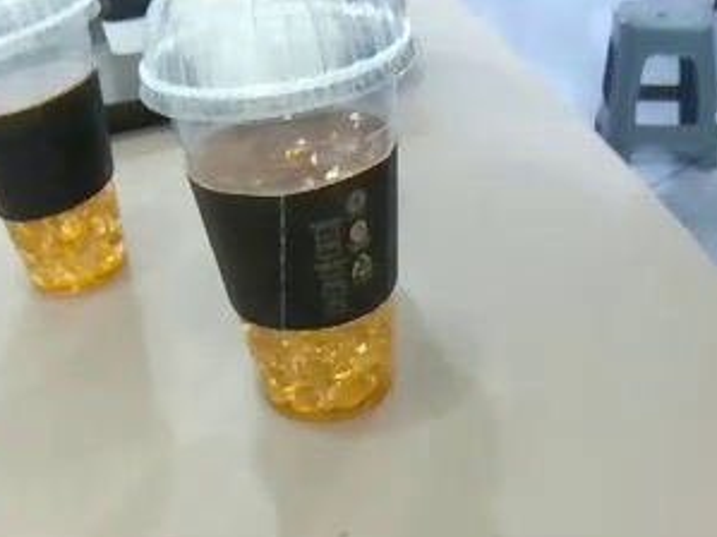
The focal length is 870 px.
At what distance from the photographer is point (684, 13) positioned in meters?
2.364

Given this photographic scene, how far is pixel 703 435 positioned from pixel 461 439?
0.094m

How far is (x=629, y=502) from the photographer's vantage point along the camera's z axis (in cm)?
28.9

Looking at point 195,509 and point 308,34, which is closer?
point 308,34

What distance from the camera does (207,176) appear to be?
279mm

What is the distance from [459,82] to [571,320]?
0.981ft

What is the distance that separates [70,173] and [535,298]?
231 millimetres

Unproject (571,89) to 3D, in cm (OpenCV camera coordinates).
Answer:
(71.3, -61.0, 283.6)

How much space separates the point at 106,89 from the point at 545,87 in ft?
1.171

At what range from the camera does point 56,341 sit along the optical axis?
1.352 feet

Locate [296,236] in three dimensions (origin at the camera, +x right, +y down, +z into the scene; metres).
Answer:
(-0.020, -0.011, 0.284)

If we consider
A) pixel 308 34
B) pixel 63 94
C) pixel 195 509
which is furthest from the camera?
pixel 63 94

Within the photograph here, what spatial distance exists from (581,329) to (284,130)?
179 mm

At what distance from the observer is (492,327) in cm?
38.3

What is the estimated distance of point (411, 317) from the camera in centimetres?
39.5

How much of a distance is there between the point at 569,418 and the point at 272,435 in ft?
0.385

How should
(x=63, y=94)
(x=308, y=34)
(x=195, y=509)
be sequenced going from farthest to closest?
(x=63, y=94)
(x=195, y=509)
(x=308, y=34)

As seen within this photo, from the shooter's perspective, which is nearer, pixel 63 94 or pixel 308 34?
pixel 308 34

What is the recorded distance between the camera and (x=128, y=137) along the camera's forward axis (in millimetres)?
623

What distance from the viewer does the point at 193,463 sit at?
0.329m

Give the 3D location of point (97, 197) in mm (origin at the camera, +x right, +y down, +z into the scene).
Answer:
(-133, -38, 432)

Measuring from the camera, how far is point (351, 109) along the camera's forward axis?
0.267m

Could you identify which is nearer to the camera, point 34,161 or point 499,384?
point 499,384
